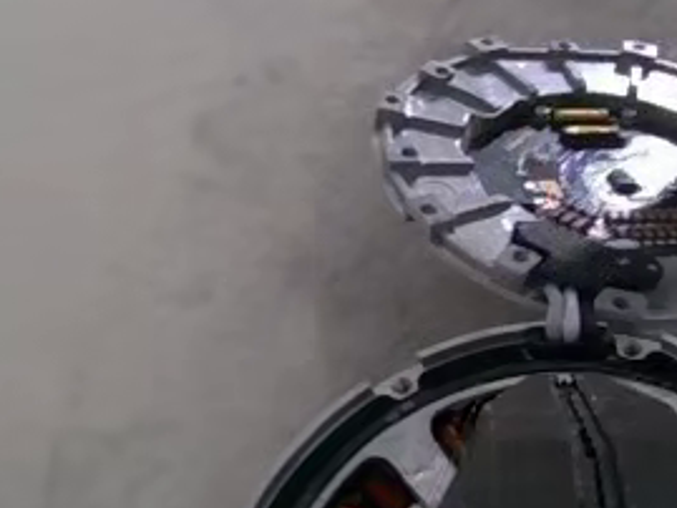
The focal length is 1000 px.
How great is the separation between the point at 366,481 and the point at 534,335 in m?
0.036

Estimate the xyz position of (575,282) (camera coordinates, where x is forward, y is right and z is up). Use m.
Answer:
(0.158, 0.039, -0.005)

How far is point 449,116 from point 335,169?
0.107 feet

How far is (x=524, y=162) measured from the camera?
0.602 ft

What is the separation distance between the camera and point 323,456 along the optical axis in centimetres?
14.0

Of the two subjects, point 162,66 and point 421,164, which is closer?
point 421,164

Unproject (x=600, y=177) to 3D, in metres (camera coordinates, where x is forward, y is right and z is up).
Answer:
(0.179, 0.048, 0.014)

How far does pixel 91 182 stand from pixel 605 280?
0.396ft

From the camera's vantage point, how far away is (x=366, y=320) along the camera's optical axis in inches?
7.34

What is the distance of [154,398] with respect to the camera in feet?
0.611

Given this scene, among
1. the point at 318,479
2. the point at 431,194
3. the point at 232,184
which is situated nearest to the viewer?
the point at 318,479

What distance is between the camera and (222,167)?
22.1 centimetres

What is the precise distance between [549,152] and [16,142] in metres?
0.126

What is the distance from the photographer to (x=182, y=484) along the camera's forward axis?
0.173 metres

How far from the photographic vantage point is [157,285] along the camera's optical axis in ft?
0.668

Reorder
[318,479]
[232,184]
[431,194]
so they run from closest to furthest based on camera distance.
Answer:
[318,479], [431,194], [232,184]

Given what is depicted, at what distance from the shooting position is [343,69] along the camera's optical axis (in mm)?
234

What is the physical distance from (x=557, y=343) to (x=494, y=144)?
0.052 meters

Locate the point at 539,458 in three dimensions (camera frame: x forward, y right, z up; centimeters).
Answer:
(7.6, 1.6, -1.6)

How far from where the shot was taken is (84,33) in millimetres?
261

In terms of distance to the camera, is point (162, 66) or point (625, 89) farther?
point (162, 66)

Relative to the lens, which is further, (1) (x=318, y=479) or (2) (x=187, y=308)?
(2) (x=187, y=308)
